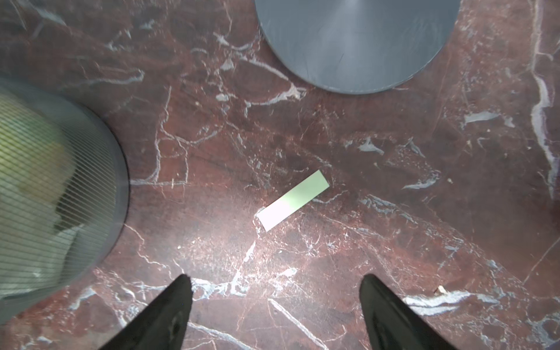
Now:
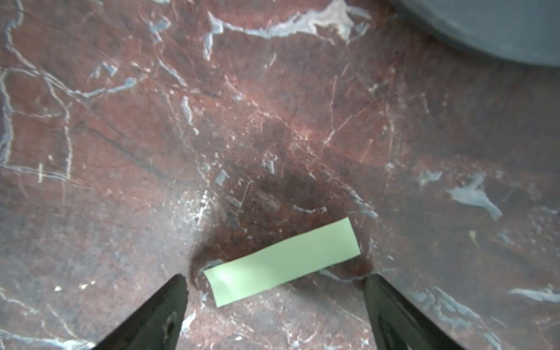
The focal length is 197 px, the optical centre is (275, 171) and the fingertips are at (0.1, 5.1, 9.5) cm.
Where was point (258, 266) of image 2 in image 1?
[281, 204]
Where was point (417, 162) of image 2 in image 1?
[340, 138]
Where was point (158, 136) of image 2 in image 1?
[228, 152]
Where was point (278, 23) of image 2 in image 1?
[272, 98]
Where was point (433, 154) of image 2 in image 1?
[346, 133]
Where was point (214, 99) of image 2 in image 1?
[250, 132]
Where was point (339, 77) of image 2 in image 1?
[299, 113]
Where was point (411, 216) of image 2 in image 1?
[346, 162]
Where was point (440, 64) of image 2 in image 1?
[337, 100]
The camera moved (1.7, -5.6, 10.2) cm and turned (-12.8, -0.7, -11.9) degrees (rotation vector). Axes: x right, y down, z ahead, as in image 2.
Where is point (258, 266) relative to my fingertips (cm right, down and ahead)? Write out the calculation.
Same point in image 1: (281, 204)
Lens distortion: small
With the camera's turn undone = (281, 204) rotated by (12.8, 0.7, 11.9) degrees = (281, 161)
Disparity in y = 161 − 266 = -105 px
Pixels from centre = 161 − 171 = -10 px
Depth = (focal length × move down − pixels from centre × move ahead) ÷ disparity = (197 × (-5.6) − (-10) × 10.2) ÷ (-105) = (-1103.2 − (-102)) ÷ (-105) = -1001.2 ÷ (-105) = 9.5 cm
Right of the camera ≈ -0.8 cm
Down from the camera ≈ 4.3 cm
Offset = (right, down, depth) − fingertips = (-0.8, 4.3, 9.5) − (0.1, 5.1, 9.5) = (-0.9, -0.8, 0.0) cm
Between the fingers? yes
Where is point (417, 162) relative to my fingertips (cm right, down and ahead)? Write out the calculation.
Same point in image 1: (340, 138)
Lens distortion: small
With the camera's turn undone = (340, 138) rotated by (12.8, 0.7, 11.9) degrees = (357, 106)
Disparity in x = 357 − 417 = -60 px
Pixels from centre = 357 − 275 = 82 px
Depth = (focal length × move right − pixels from centre × move ahead) ÷ disparity = (197 × 1.7 − 82 × 10.2) ÷ (-60) = (334.9 − 836.4) ÷ (-60) = -501.5 ÷ (-60) = 8.4 cm
Right of the camera = (x − centre x) × depth ÷ focal length = (417 − 275) × 8.4 ÷ 197 = 6.1 cm
Down from the camera = (y − centre y) × depth ÷ focal length = (162 − 171) × 8.4 ÷ 197 = -0.4 cm
Offset = (right, down, depth) − fingertips = (6.1, -0.4, 8.4) − (0.1, 5.1, 9.5) = (6.0, -5.5, -1.1) cm
Between the fingers? no
